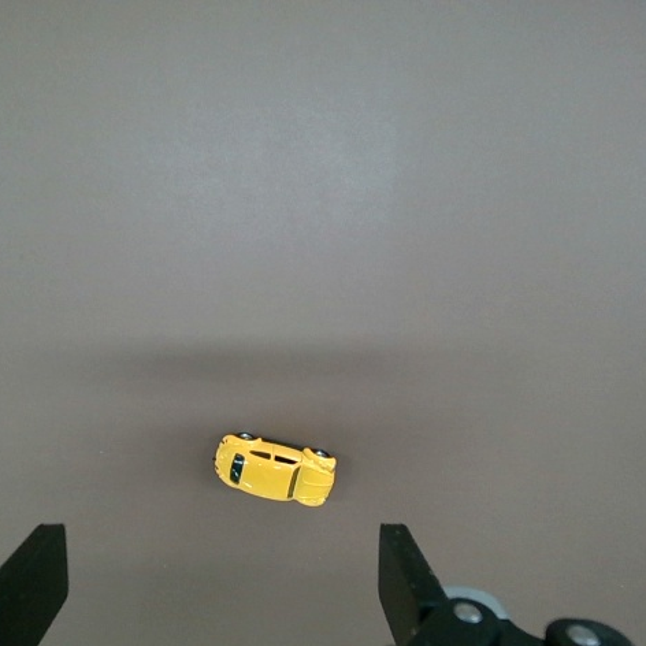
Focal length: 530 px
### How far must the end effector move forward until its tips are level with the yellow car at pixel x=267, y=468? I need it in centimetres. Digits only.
27.4

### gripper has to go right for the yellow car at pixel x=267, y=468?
Yes

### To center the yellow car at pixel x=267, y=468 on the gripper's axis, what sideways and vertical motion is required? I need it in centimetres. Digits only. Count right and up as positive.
(1.8, -7.5)

